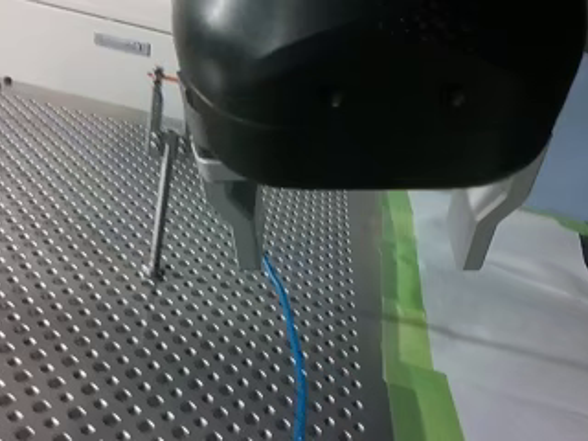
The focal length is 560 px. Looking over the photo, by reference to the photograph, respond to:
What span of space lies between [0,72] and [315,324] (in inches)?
44.21

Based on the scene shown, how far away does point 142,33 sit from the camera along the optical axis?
121.0cm

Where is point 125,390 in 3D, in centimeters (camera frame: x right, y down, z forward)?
(-10.4, 10.5, 34.7)

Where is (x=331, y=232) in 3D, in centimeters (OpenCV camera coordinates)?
(4.1, 1.3, 60.3)

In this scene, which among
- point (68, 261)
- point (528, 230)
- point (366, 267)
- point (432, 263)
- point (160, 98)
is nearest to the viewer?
point (160, 98)

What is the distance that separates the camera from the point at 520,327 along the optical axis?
1.730 feet

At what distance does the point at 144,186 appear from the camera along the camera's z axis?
23.71 inches

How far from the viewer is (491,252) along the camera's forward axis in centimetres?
66.5

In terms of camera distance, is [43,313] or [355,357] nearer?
[43,313]

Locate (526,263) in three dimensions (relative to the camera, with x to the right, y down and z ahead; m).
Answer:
(0.283, 0.053, 0.671)

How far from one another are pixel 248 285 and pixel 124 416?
172mm

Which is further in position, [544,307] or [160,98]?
[544,307]

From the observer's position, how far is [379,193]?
738 mm

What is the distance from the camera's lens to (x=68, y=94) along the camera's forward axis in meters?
0.809

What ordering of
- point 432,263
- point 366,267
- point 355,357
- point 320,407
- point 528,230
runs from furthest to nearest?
1. point 528,230
2. point 432,263
3. point 366,267
4. point 355,357
5. point 320,407

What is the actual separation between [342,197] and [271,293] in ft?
0.829

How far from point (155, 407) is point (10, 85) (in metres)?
0.612

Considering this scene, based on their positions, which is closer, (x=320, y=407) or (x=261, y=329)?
(x=320, y=407)

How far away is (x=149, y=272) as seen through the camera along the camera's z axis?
1.504ft

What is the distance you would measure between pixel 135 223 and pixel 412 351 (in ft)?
0.914

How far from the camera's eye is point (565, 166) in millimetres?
979

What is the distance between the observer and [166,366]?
371 mm

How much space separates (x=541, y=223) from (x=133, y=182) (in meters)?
0.564
